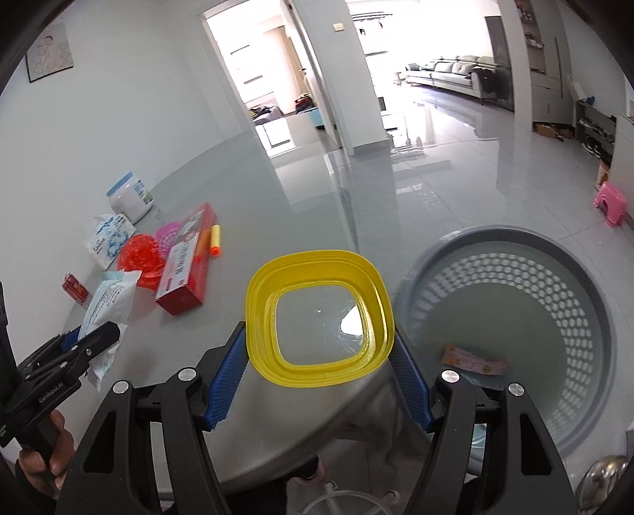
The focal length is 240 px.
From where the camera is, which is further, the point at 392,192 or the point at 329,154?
the point at 329,154

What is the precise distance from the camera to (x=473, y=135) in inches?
76.06

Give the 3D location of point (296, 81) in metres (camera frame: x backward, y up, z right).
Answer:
(-4.388, 4.401, -0.497)

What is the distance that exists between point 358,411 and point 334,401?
0.021m

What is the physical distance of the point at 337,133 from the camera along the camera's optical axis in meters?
2.258

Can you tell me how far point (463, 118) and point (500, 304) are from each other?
3339mm

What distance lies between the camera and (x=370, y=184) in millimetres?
1732

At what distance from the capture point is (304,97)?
3.231 meters

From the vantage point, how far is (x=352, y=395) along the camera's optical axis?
0.154 metres

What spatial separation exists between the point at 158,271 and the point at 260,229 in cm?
15.9

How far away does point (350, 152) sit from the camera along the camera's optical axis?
2.177 m

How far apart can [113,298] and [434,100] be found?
4771 millimetres

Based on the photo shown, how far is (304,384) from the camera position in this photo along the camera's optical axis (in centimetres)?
10.4

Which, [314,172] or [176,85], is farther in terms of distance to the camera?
[176,85]

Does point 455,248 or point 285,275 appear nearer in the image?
point 285,275

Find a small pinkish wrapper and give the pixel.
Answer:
(476,363)

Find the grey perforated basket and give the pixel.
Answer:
[511, 333]

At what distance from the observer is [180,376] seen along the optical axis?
70 millimetres

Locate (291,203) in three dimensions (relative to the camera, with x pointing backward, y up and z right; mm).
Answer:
(-351, 100, -39)
